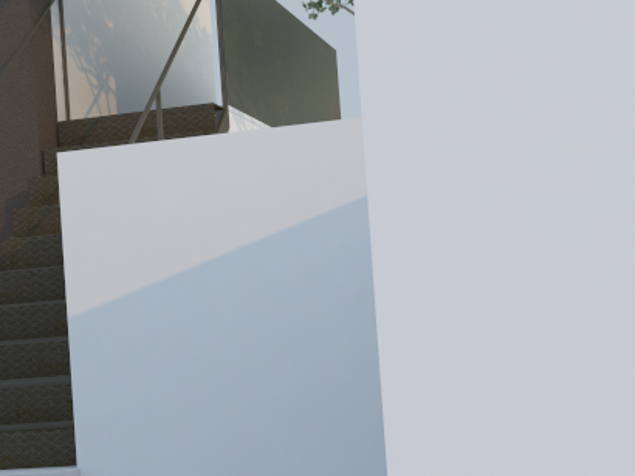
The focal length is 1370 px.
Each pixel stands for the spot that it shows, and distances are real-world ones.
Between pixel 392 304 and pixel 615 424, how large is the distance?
1.21ft

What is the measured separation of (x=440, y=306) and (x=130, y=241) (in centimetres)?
461

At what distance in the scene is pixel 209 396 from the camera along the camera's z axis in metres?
6.34

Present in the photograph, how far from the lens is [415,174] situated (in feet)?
6.70

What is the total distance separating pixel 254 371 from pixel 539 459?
4384 mm

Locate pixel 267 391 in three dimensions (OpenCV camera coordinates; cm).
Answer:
(-23, 71, 627)

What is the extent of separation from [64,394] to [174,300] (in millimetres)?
987

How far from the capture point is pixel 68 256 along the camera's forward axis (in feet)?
21.6

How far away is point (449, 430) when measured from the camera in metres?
2.00

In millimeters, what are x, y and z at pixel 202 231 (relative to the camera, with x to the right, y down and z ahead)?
(-538, -26, 6411)

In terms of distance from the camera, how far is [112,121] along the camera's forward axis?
30.1 feet

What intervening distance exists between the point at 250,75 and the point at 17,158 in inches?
69.4

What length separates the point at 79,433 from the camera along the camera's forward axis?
6500 millimetres

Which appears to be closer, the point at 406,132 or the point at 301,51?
the point at 406,132

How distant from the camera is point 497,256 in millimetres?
1998

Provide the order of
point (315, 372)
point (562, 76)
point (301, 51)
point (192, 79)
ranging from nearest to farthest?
point (562, 76) < point (315, 372) < point (301, 51) < point (192, 79)

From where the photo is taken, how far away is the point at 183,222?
644 cm

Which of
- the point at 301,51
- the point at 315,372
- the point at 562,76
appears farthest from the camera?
the point at 301,51

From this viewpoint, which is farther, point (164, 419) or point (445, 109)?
point (164, 419)

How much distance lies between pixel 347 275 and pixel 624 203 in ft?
14.0

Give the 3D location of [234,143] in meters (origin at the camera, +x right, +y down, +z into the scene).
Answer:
(-0.38, -0.44, 6.40)

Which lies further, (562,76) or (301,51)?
(301,51)

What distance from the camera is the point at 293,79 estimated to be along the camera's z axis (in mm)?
10866
